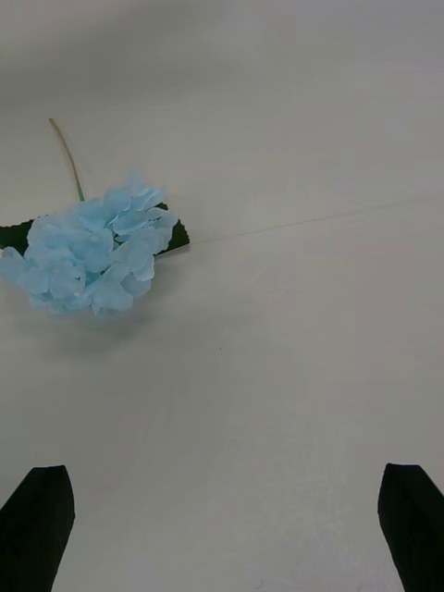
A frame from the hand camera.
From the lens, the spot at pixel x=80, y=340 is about 36 cm away.
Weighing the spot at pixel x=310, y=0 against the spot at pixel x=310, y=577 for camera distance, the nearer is the spot at pixel x=310, y=577.
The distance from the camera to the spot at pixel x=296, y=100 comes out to 43 cm.
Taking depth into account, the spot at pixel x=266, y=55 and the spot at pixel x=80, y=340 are 42 cm apart.
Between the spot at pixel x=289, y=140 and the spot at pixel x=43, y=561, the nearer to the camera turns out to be the spot at pixel x=43, y=561.
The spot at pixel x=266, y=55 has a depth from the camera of 46 cm.
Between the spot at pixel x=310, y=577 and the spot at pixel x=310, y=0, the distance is 65 cm.
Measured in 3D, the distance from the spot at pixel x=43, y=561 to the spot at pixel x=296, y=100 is 48 cm.
